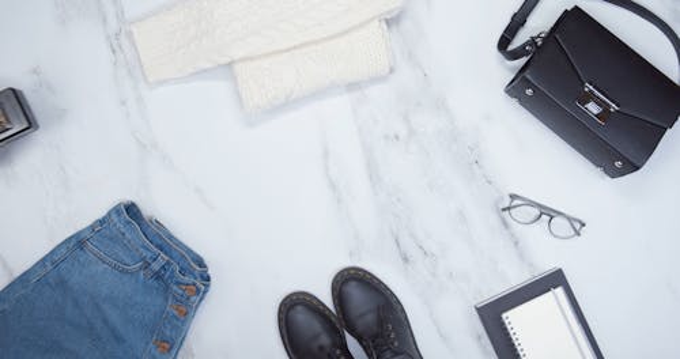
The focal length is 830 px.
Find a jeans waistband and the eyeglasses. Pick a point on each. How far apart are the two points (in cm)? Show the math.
Jeans waistband: pixel (155, 241), depth: about 137.3 cm
Eyeglasses: pixel (539, 211), depth: about 136.3 cm
Offset across the image: about 63.8 cm
Depth offset = 137.3 - 136.3 = 1.0 cm
Straight-line distance = sqrt(offset across the image^2 + depth offset^2) = sqrt(63.8^2 + 1.0^2) = 63.8 cm
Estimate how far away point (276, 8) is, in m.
1.318
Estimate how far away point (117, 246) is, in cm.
135.2
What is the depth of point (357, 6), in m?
1.311
